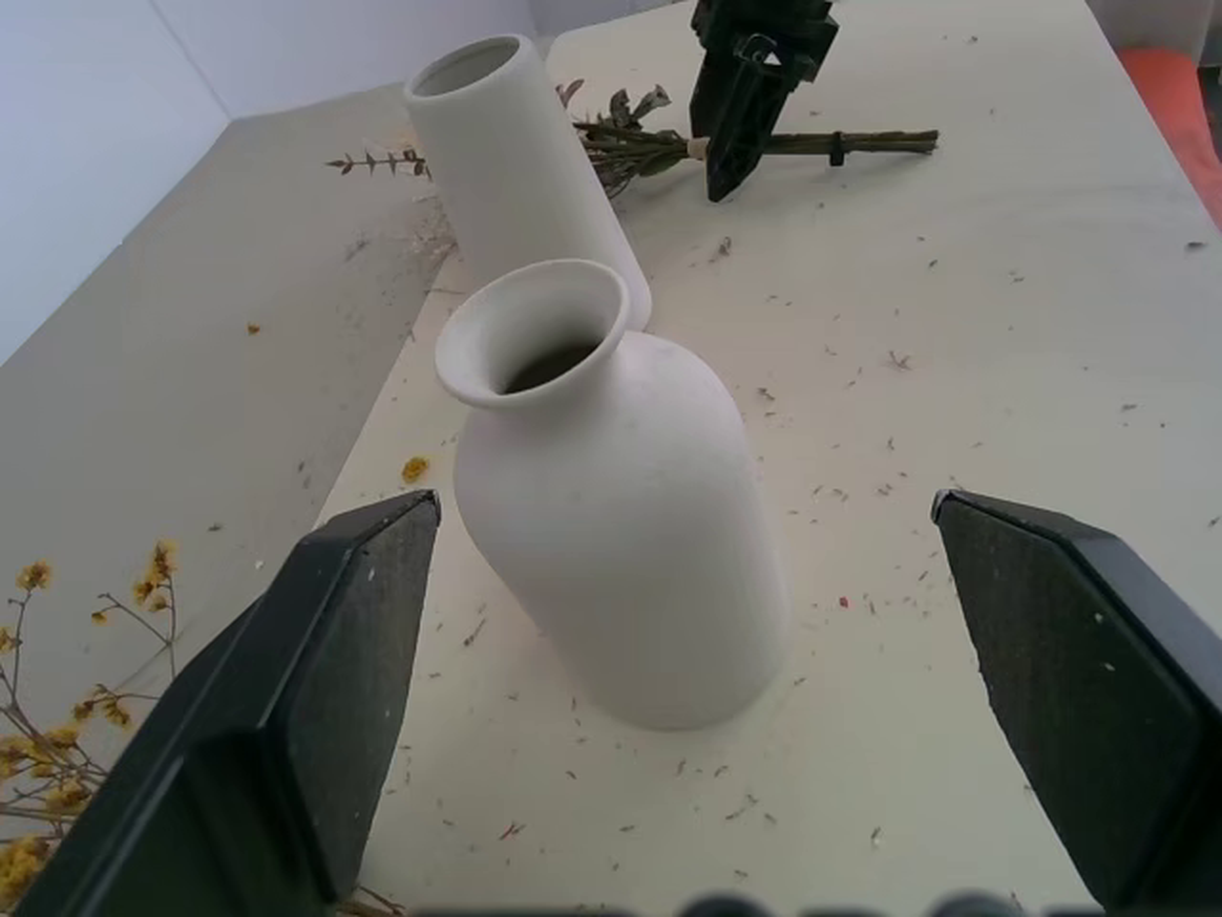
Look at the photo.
Let's figure out how wide the tall vase @ (608,497) is.
[A] 4.9cm
[B] 7.1cm
[C] 10.2cm
[D] 14.8cm
Answer: [B]
Where along the depth axis is the tall vase @ (608,497), counting from the camera?
[A] 16.8cm
[B] 25.0cm
Answer: [A]
